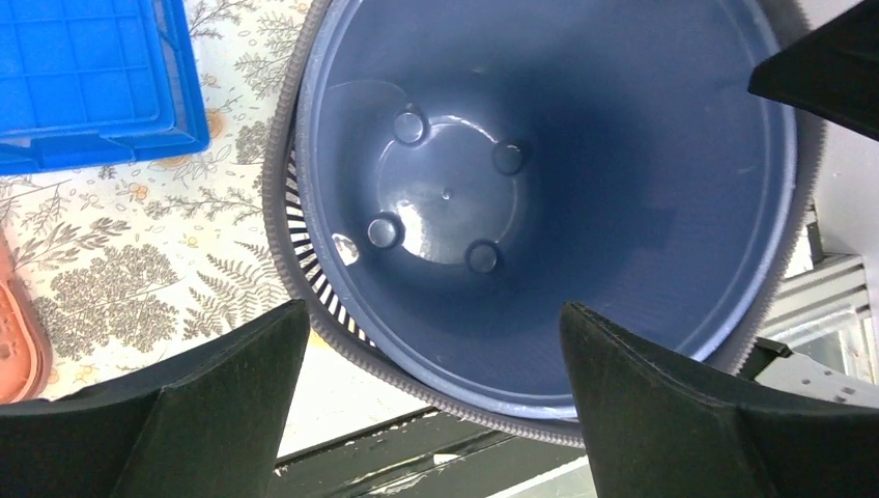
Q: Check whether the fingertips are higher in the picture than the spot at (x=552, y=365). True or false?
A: True.
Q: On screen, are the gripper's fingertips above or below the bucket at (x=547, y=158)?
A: Below.
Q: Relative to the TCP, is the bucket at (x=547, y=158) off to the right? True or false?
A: True.
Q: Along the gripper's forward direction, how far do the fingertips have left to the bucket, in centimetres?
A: About 26.6 cm.
